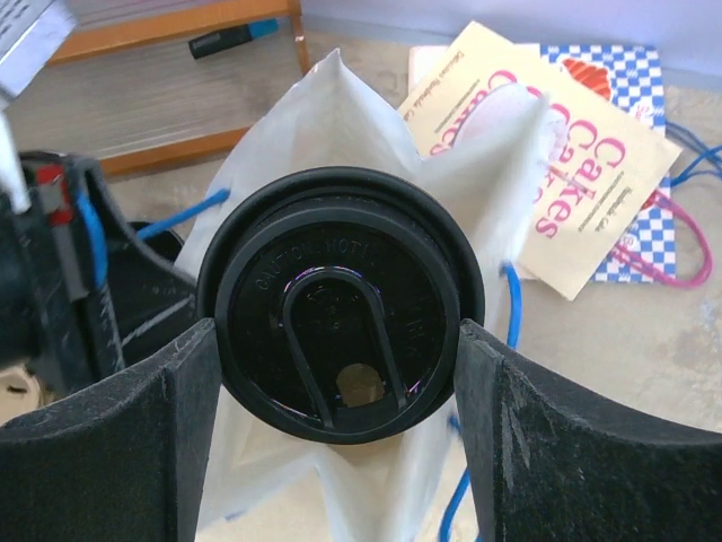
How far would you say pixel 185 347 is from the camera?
0.380 feet

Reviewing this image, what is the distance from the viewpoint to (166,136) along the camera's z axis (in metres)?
0.562

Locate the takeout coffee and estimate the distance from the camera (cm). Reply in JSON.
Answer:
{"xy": [341, 296], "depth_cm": 13.8}

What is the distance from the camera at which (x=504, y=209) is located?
241mm

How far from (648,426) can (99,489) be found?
81 mm

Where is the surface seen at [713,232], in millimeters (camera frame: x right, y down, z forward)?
(376, -41, 532)

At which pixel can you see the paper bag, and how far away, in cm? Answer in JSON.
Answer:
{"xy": [353, 125], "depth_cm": 22.5}

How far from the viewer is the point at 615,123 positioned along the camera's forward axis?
0.540 metres

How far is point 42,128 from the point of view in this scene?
1.860 ft

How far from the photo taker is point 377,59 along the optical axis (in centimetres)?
58.5

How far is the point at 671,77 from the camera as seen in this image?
576 mm

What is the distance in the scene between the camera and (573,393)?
90 millimetres

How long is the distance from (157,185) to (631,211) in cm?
51.5

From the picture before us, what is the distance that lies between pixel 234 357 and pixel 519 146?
164 millimetres

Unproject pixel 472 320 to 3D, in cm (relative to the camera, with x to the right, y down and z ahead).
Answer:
(3.1, 1.4, 14.0)

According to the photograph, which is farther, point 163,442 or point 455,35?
point 455,35

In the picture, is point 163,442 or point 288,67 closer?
point 163,442

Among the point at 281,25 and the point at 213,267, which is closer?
the point at 213,267

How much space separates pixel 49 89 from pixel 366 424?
0.634 meters
